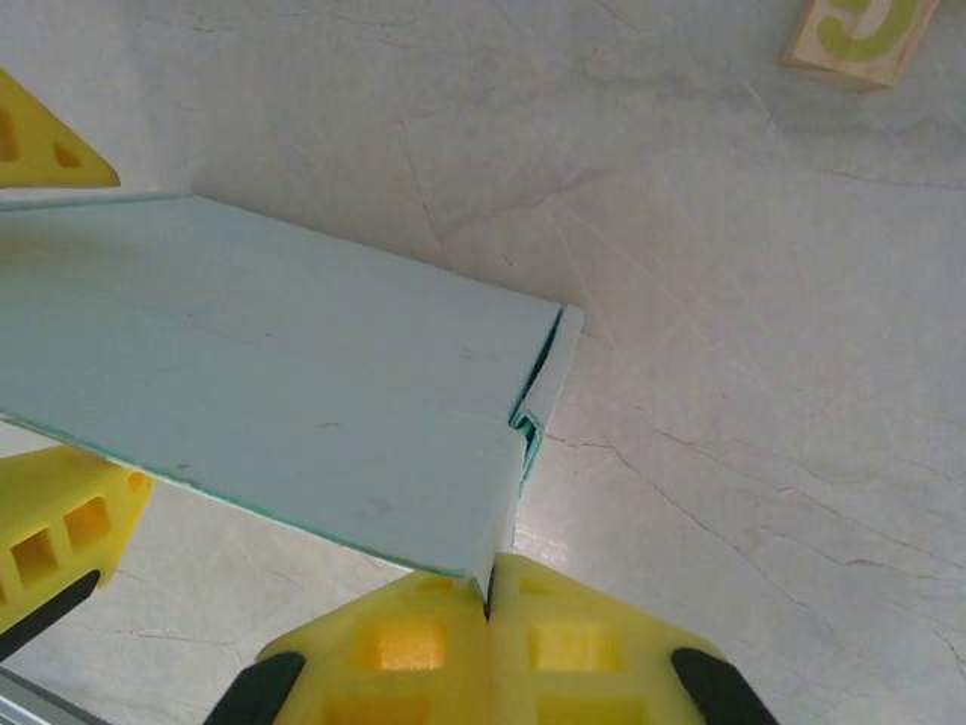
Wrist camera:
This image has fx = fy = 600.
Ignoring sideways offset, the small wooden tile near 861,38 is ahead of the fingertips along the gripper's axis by 11.4cm.
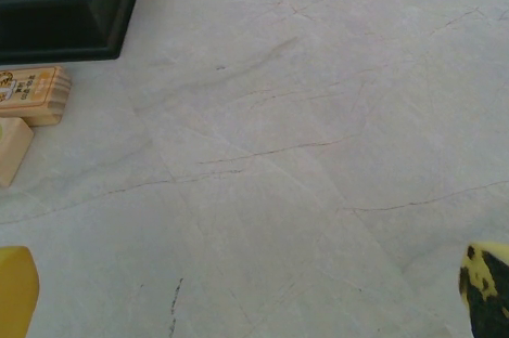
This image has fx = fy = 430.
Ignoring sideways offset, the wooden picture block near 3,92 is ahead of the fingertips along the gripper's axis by 12.5cm.
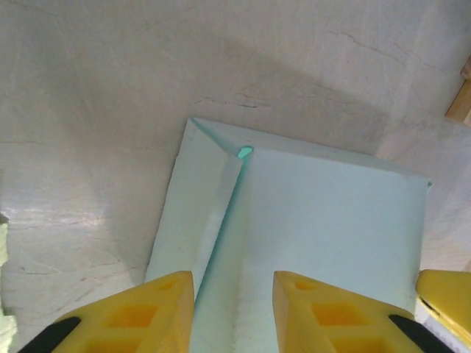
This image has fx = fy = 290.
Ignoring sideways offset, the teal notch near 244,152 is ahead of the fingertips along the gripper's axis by 2.2cm.
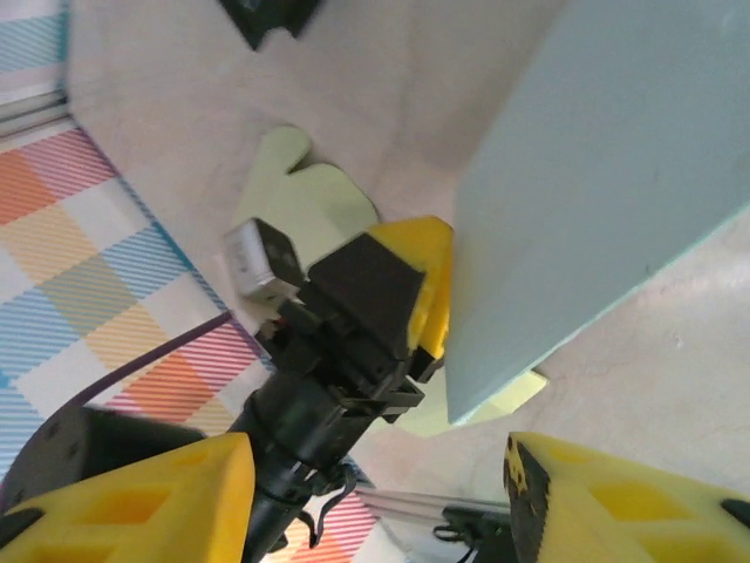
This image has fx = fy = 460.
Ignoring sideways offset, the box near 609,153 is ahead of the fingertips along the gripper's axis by 5.9cm.
